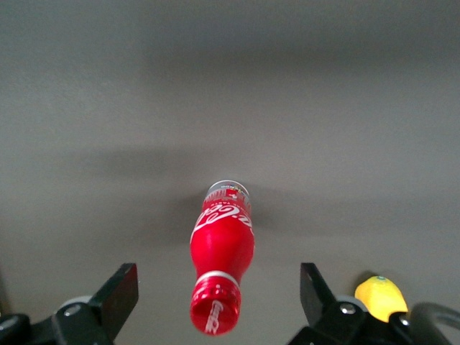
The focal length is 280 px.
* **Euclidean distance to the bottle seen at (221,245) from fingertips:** 2.7 cm.
